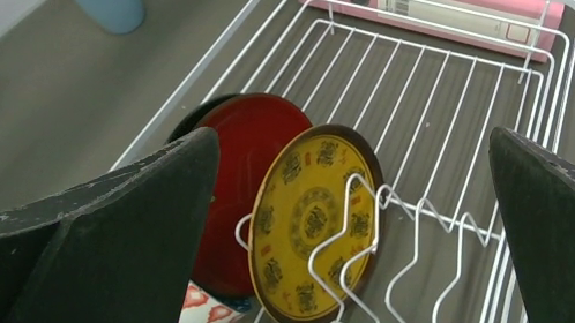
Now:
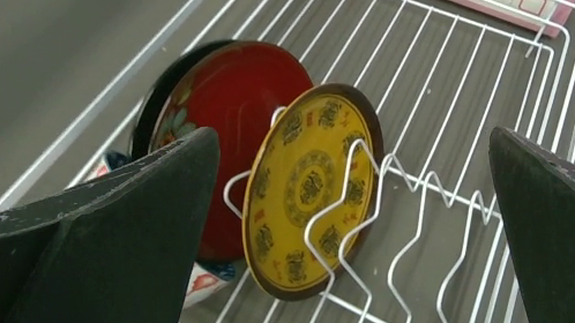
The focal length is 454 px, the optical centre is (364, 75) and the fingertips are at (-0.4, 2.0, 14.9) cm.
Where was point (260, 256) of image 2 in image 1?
[269, 288]
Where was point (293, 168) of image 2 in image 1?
[296, 205]
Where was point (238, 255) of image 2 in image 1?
[249, 287]
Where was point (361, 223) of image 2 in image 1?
[363, 250]
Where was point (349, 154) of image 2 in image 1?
[346, 187]
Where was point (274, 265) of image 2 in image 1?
[284, 297]
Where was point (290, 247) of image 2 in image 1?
[299, 279]
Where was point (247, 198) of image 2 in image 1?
[251, 231]
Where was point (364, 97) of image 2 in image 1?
[359, 135]
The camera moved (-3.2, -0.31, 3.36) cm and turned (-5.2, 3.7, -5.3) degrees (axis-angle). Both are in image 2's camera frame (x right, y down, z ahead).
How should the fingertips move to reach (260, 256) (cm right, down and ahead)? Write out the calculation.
In image 1: (269, 288)
Lens distortion: small
With the camera's turn undone = (269, 288) rotated by (5.2, -3.7, 5.3) degrees = (225, 232)
Parallax in x = 225 − 260 = -35 px
Pixels from centre = 225 − 364 = -139 px
Depth = (focal length × move right − pixels from centre × move ahead) / parallax = (454 × (-3.2) − (-139) × 3.36) / (-35) = (-1452.8 − (-467.04)) / (-35) = -985.76 / (-35) = 28.2 cm
Right of the camera = (x − centre x) × depth / focal length = (260 − 364) × 28.2 / 454 = -6.5 cm
Down from the camera = (y − centre y) × depth / focal length = (256 − 75) × 28.2 / 454 = 11.2 cm
Offset = (right, down, depth) − fingertips = (-6.5, 11.2, 28.2) − (-0.4, 2.0, 14.9) = (-6.1, 9.2, 13.3) cm
If I closed now, would that point be between the fingertips? no
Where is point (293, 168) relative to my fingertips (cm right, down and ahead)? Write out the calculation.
In image 1: (296, 205)
Lens distortion: small
With the camera's turn undone = (296, 205) rotated by (5.2, -3.7, 5.3) degrees = (258, 155)
Parallax in x = 258 − 293 = -35 px
Pixels from centre = 258 − 364 = -106 px
Depth = (focal length × move right − pixels from centre × move ahead) / parallax = (454 × (-3.2) − (-106) × 3.36) / (-35) = (-1452.8 − (-356.16)) / (-35) = -1096.64 / (-35) = 31.3 cm
Right of the camera = (x − centre x) × depth / focal length = (293 − 364) × 31.3 / 454 = -4.9 cm
Down from the camera = (y − centre y) × depth / focal length = (168 − 75) × 31.3 / 454 = 6.4 cm
Offset = (right, down, depth) − fingertips = (-4.9, 6.4, 31.3) − (-0.4, 2.0, 14.9) = (-4.5, 4.4, 16.4) cm
If I closed now, would that point be between the fingertips? no
